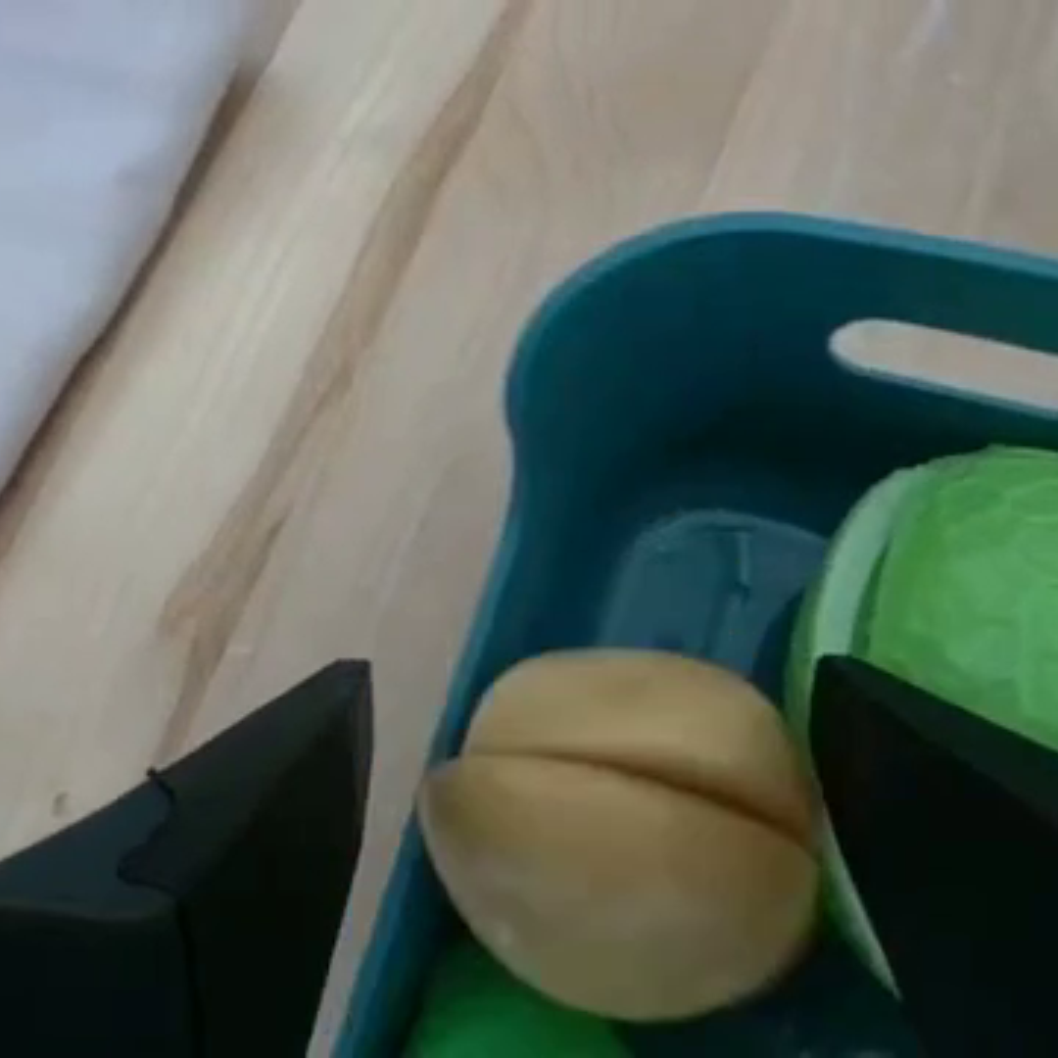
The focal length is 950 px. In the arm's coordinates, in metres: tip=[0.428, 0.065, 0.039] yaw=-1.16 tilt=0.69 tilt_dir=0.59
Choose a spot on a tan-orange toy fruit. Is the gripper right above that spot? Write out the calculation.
Tan-orange toy fruit: pixel (615, 812)
Going straight down, the gripper lands at: (590, 696)
Gap right in the image ~ 0.003 m
Gap up in the image ~ -0.013 m
Image right, in the arm's axes = (cos(yaw), sin(yaw)) = (cos(-1.16), sin(-1.16)) = (0.399, -0.917)
Image up, in the arm's axes = (-sin(yaw), cos(yaw)) = (0.917, 0.399)
Move = gap right * image right + gap up * image up = 0.003 * (0.399, -0.917) + (-0.013) * (0.917, 0.399) = (-0.011, -0.008) m
New position = tip + move = (0.428, 0.065) + (-0.011, -0.008) = (0.417, 0.057) m
Distance to move = sqrt((-0.011)**2 + (-0.008)**2) = 0.014 m
Lined up (within 0.02 m)? 0.014 < 0.02, so yes
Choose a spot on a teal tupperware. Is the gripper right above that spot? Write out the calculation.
Teal tupperware: pixel (706, 439)
Going straight down, the gripper lands at: (590, 696)
Gap right in the image ~ 0.017 m
Gap up in the image ~ 0.041 m
Image right, in the arm's axes = (cos(yaw), sin(yaw)) = (cos(-1.16), sin(-1.16)) = (0.399, -0.917)
Image up, in the arm's axes = (-sin(yaw), cos(yaw)) = (0.917, 0.399)
Move = gap right * image right + gap up * image up = 0.017 * (0.399, -0.917) + 0.041 * (0.917, 0.399) = (0.044, 0.001) m
New position = tip + move = (0.428, 0.065) + (0.044, 0.001) = (0.472, 0.066) m
Distance to move = sqrt(0.044**2 + 0.001**2) = 0.044 m
Lined up (within 0.02 m)? 0.044 >= 0.02, so no
